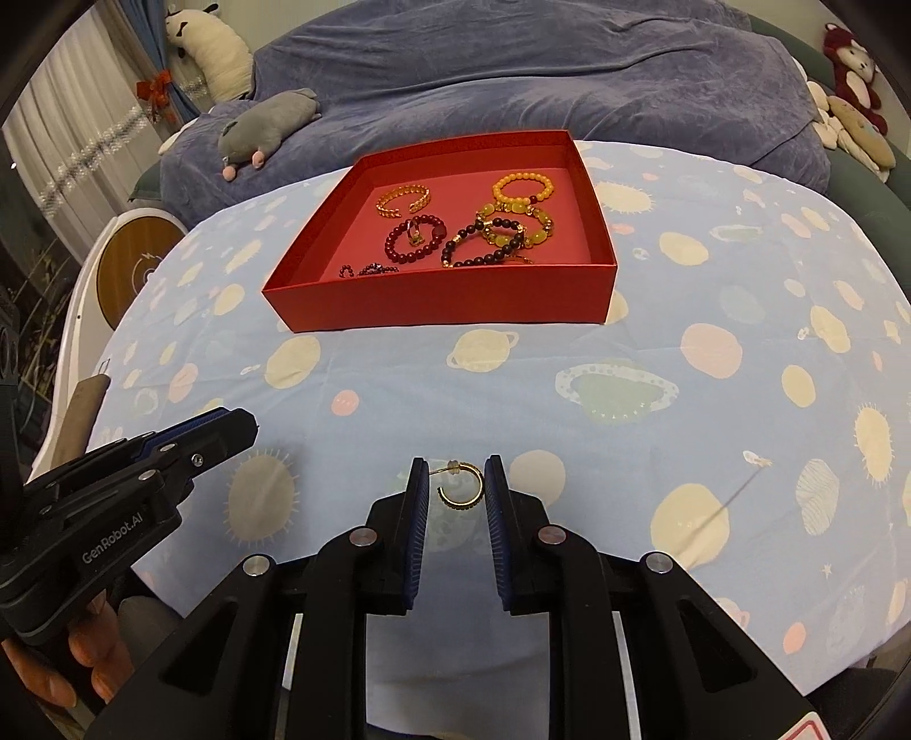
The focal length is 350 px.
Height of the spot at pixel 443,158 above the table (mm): 25
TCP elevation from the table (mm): 49
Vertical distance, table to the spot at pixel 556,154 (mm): 20
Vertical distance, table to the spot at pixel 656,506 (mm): 0
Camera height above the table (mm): 176
